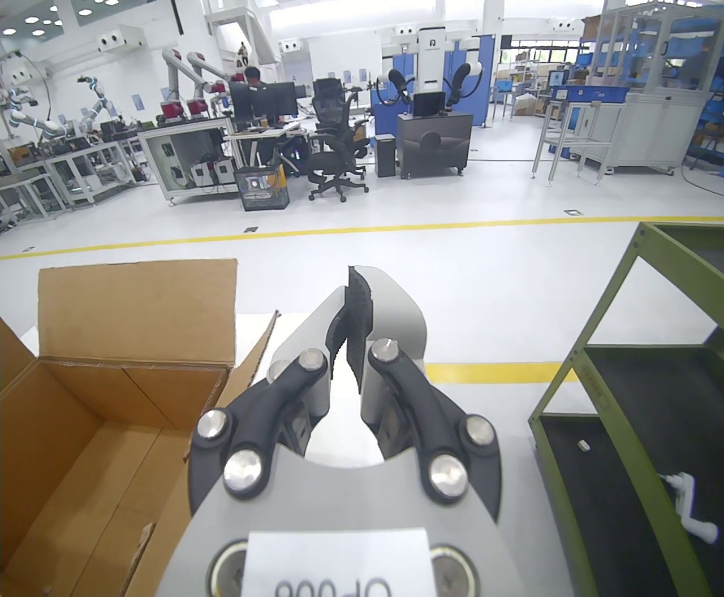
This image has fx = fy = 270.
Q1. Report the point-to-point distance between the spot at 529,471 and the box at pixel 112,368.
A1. 1.082 m

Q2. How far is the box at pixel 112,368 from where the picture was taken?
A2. 0.306 m

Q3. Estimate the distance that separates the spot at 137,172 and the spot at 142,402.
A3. 5.356 m

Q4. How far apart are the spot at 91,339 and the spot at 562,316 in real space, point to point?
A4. 1.687 m

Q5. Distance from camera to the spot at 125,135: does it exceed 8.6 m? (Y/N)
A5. N

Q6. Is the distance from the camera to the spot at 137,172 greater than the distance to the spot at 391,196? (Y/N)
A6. Y

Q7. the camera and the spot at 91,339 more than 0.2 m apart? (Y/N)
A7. Y

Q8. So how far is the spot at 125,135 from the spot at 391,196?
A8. 4.321 m

